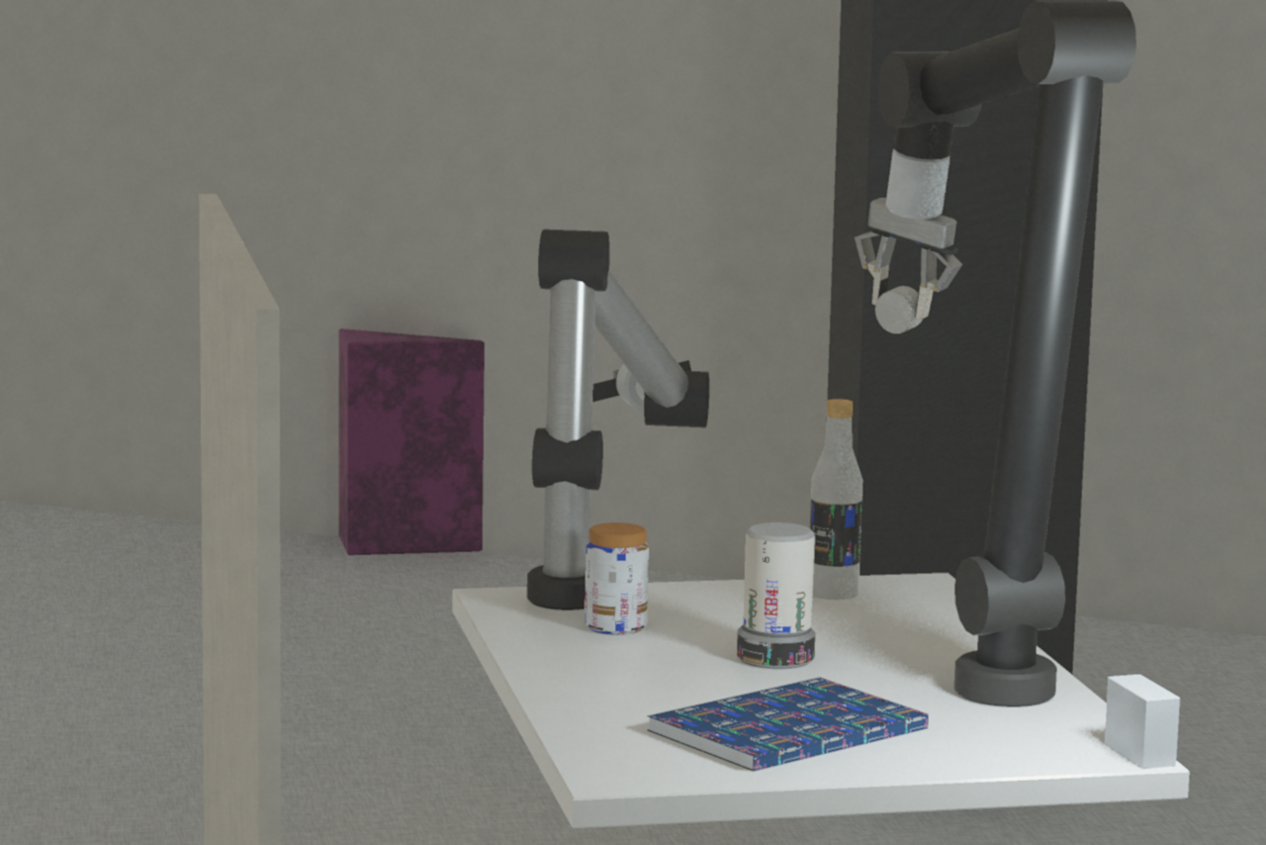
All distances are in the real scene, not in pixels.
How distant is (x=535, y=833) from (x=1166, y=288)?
6.006 feet

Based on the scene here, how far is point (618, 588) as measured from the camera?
10.994 feet

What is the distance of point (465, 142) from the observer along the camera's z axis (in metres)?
6.09

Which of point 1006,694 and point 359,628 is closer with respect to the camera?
point 1006,694

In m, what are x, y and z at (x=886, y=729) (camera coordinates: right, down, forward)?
(0.253, 0.306, 3.009)

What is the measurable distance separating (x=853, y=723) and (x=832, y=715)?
0.03 m

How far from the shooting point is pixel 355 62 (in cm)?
614.0

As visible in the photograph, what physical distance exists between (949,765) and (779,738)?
167 millimetres

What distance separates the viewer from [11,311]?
256.54 inches

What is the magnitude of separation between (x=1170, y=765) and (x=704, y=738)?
45.5 cm

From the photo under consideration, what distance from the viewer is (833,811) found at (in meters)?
2.87

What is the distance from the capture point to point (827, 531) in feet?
11.56

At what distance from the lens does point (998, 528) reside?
10.196 feet

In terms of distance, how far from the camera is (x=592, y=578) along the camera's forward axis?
11.028 feet

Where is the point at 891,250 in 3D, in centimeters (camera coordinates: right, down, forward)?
(28.9, -19.2, 337.0)

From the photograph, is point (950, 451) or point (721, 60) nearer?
point (950, 451)

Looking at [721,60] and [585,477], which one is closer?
[585,477]
